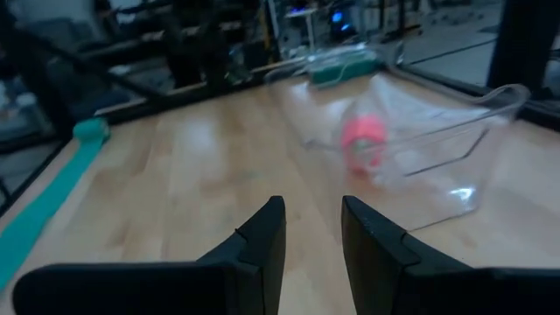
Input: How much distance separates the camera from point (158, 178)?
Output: ~40.9 centimetres
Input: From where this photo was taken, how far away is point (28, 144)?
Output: ~63.0 centimetres
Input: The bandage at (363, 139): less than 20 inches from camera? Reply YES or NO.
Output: YES
